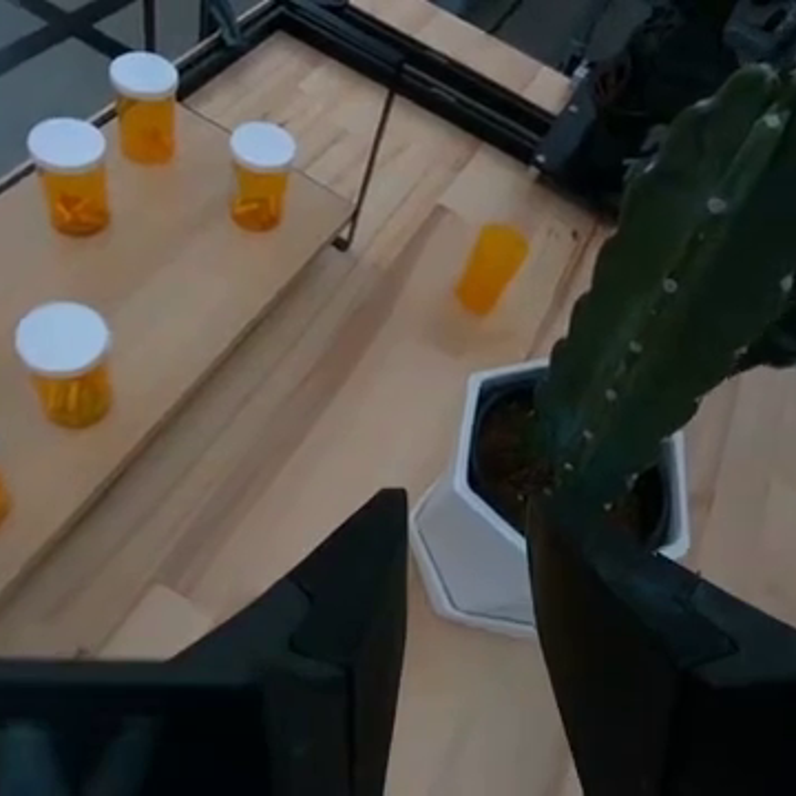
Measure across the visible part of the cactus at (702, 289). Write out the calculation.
Real span: about 6.9 cm
Edge pixels: (606, 243), (769, 322)
Span in the image = sqrt((769 - 606)^2 + (322 - 243)^2) = 181 px
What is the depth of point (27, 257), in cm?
47.3
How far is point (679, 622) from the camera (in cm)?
6.6
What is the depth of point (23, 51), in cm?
187.5
